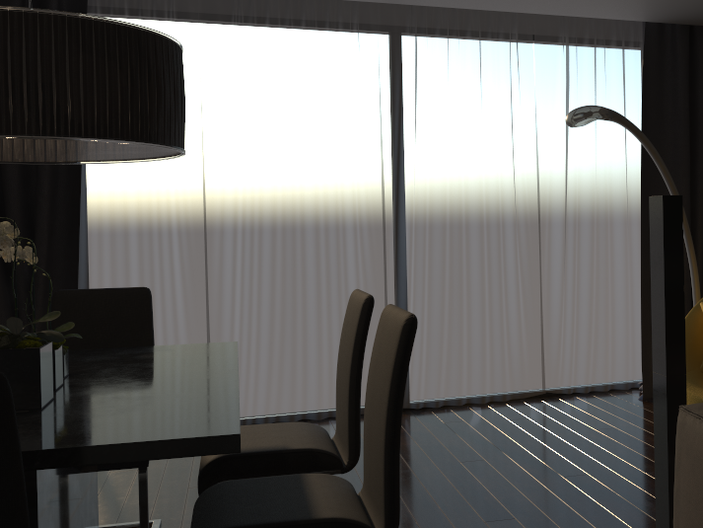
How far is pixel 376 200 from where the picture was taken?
18.2 ft

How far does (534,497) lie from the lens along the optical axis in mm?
3734

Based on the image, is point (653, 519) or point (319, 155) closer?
point (653, 519)

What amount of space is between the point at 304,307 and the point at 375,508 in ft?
10.7

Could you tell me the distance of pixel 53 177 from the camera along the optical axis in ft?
16.4

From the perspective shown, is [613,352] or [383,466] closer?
[383,466]

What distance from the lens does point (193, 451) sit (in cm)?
185

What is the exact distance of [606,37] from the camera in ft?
19.4

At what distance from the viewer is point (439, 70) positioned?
560cm

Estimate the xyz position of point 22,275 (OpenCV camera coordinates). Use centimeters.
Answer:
(-175, 6, 497)

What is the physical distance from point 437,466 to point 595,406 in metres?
1.67

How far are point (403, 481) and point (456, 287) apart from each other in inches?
73.2

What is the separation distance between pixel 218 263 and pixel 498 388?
2.01 m

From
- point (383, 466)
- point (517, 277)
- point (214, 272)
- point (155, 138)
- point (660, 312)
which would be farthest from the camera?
point (517, 277)

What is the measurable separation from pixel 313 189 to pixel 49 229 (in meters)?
1.48

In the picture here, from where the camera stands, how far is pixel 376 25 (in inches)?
218

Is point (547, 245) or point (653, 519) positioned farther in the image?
point (547, 245)

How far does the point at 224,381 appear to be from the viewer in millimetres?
2528

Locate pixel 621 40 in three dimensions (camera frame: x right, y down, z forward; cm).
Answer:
(190, -157, 589)

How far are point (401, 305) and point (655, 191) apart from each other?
73.8 inches

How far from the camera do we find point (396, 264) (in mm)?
5629

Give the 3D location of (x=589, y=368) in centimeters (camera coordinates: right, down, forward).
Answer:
(165, 73, 590)

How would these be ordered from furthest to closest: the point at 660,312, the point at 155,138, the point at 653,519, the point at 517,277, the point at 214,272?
the point at 517,277 → the point at 214,272 → the point at 653,519 → the point at 660,312 → the point at 155,138
